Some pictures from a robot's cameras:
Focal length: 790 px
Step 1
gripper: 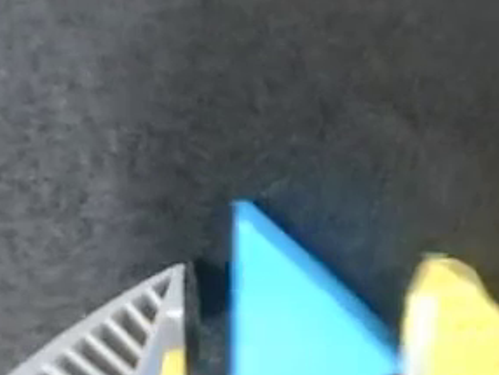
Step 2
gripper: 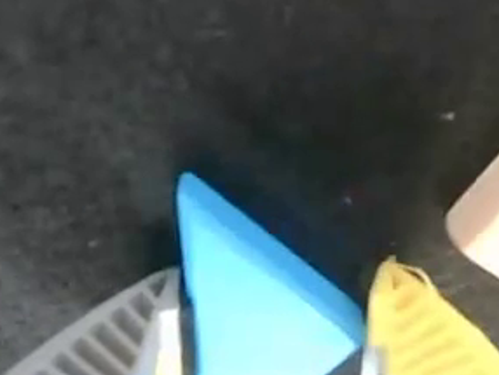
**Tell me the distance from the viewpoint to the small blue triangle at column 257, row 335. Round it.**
11 centimeters

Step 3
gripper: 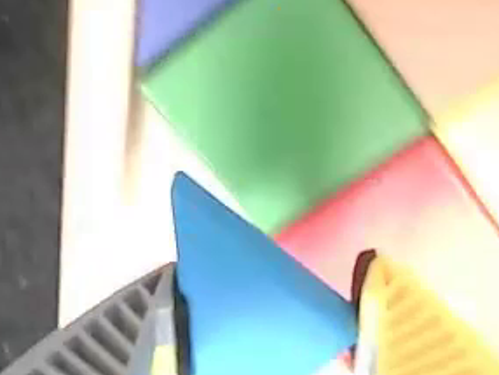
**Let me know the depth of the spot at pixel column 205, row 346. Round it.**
12 centimeters

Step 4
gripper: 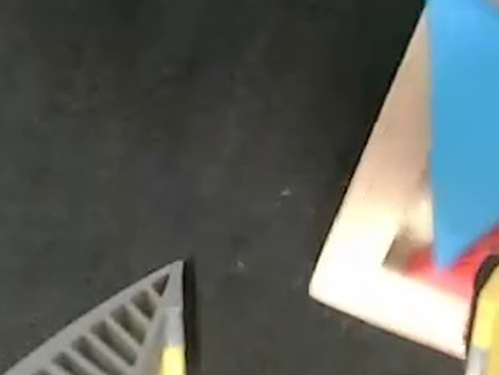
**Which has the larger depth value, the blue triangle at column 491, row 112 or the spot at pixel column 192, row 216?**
the spot at pixel column 192, row 216

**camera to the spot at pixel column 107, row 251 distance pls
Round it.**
16 centimeters

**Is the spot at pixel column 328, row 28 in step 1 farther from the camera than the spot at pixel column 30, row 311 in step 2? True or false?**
false

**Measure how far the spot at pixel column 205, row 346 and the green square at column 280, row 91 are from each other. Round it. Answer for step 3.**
5 centimeters

